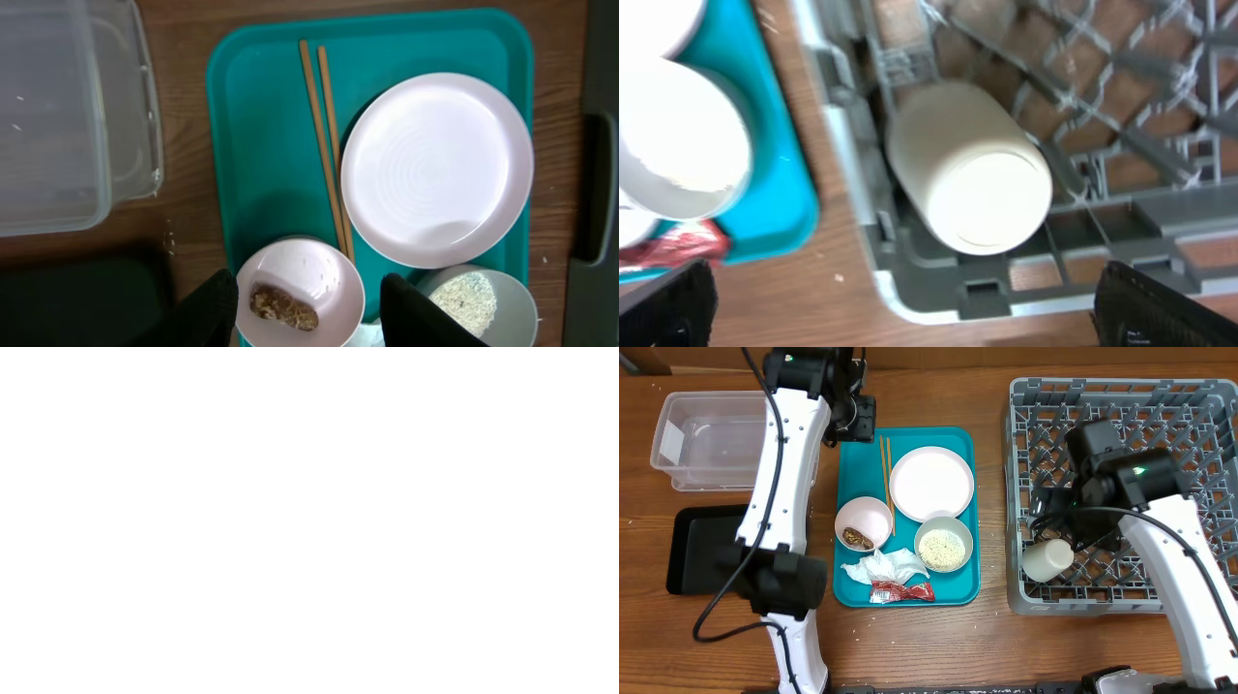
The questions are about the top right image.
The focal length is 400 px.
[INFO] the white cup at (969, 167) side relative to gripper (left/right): Right.
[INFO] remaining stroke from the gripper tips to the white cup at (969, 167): 7 cm.
